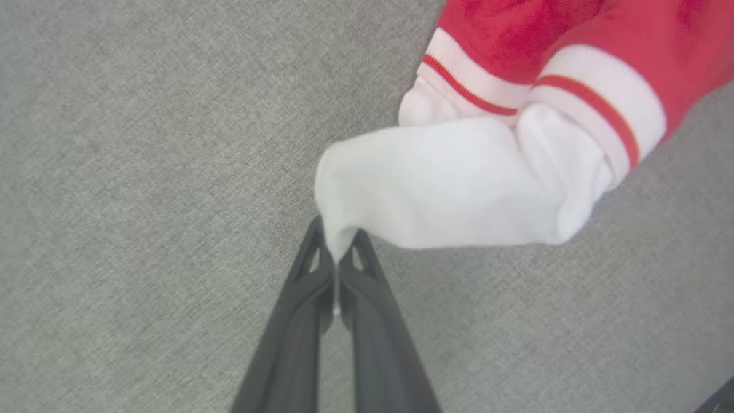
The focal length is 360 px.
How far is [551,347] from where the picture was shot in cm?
15.7

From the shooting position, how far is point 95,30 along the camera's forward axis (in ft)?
0.512

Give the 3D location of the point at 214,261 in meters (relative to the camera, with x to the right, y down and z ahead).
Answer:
(-0.066, 0.023, 0.152)

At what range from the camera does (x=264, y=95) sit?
5.97 inches

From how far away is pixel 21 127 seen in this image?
15.7cm

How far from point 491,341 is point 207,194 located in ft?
0.451

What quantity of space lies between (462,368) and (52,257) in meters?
0.191

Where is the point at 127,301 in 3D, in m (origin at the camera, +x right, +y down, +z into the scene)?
(-0.106, 0.042, 0.152)

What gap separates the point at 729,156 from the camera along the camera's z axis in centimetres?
15.6

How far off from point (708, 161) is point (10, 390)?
1.100 feet

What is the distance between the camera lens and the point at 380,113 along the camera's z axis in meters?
0.151

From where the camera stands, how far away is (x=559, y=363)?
0.159 m

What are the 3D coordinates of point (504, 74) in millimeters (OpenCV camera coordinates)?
(54, -52, 143)

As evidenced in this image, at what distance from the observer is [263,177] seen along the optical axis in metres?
0.151

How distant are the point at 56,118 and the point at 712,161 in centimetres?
29.7

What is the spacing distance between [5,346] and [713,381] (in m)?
0.335

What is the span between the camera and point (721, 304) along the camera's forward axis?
0.163m

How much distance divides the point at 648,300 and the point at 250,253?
175 mm
